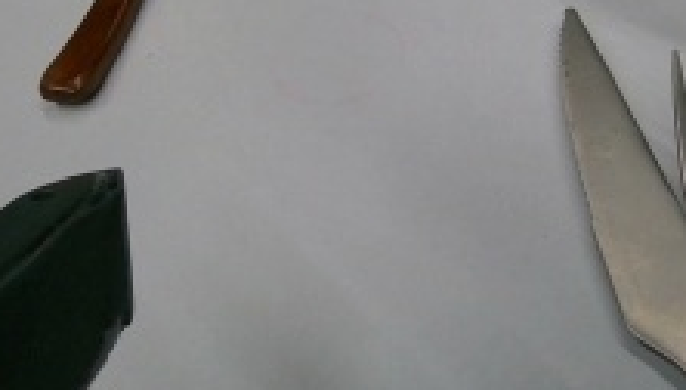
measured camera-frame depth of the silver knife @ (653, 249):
14.0 cm
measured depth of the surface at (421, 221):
15.8 cm
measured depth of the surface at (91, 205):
8.0 cm
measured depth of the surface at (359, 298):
14.9 cm
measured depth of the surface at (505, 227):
15.3 cm
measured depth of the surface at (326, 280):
15.3 cm
